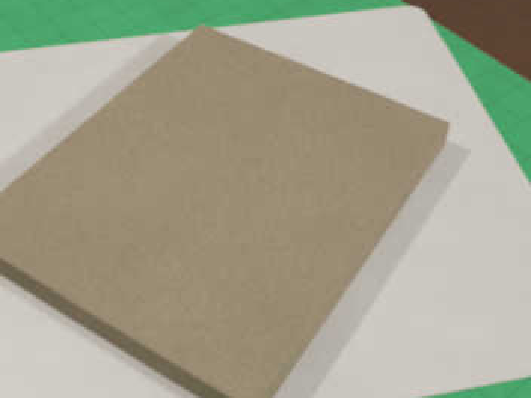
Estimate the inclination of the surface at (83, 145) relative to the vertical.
~90°
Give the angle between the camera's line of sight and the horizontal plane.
~48°
